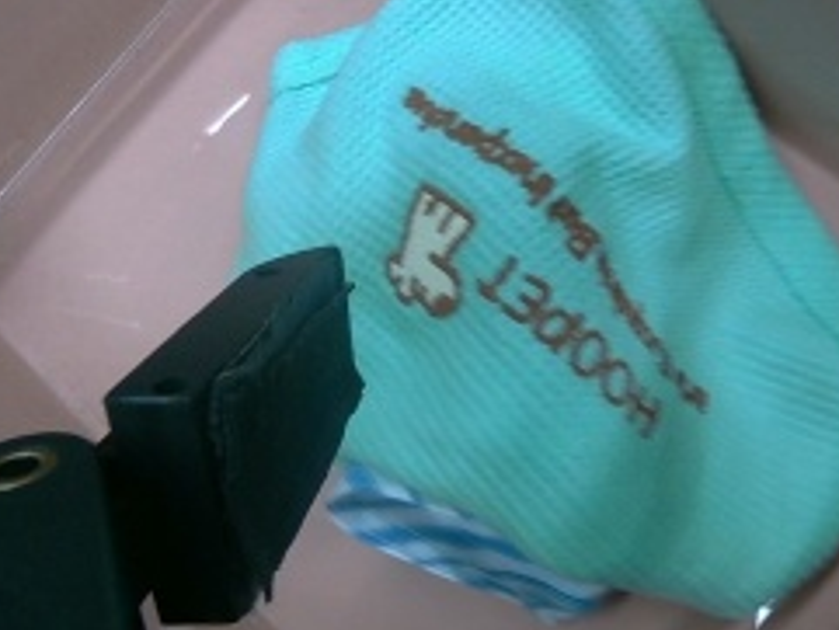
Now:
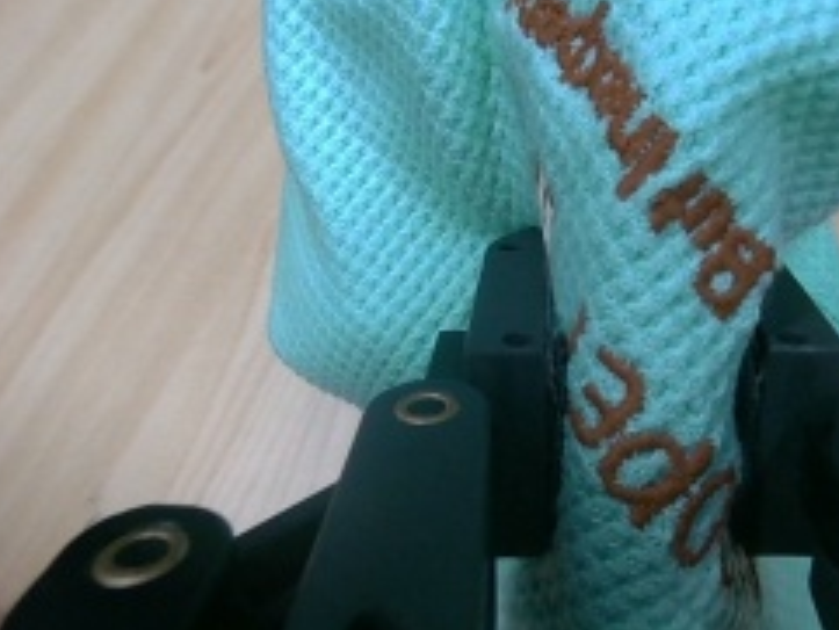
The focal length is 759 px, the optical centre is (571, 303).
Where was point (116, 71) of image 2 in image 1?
out of view
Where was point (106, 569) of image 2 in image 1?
on the gripper
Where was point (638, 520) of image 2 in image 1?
moved
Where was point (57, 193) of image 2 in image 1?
out of view
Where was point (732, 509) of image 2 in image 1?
moved
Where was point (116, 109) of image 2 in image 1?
out of view
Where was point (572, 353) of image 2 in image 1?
moved
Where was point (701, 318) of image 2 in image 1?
moved
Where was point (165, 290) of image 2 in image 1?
out of view
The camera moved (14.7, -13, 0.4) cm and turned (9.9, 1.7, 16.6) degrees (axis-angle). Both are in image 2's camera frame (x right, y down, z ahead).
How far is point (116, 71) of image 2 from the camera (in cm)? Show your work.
In image 1: out of view, so can't triangulate
Depth ≈ 26.3 cm
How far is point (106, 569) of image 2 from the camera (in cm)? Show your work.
In image 1: it moves with the camera, so can't triangulate
Depth ≈ 5.8 cm
